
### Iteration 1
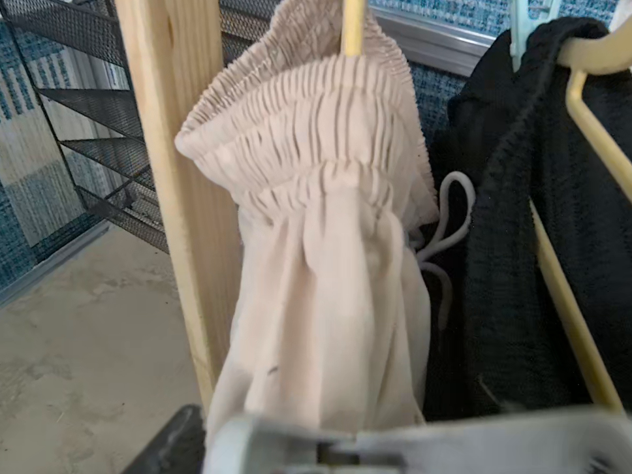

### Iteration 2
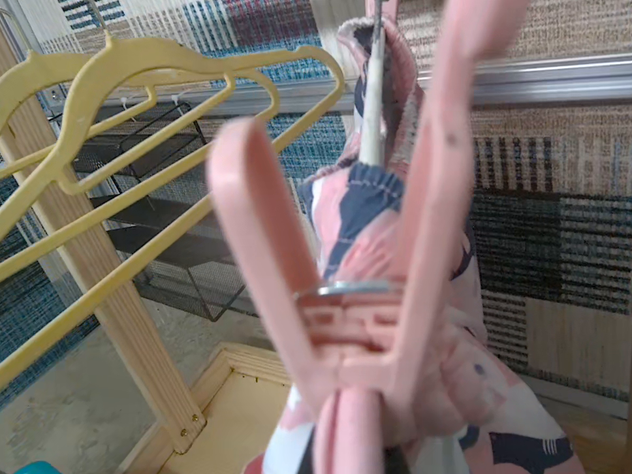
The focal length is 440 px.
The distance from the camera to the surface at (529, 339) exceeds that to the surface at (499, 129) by 0.128 m.
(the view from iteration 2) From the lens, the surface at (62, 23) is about 0.761 m away.
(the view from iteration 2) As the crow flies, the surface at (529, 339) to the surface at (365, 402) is 0.582 m.
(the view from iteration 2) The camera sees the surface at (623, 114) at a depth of 0.373 m.
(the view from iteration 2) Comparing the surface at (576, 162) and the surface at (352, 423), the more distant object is the surface at (576, 162).
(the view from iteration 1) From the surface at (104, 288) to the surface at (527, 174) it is 0.628 m.
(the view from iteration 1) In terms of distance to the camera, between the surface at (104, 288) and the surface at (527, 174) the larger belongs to the surface at (104, 288).
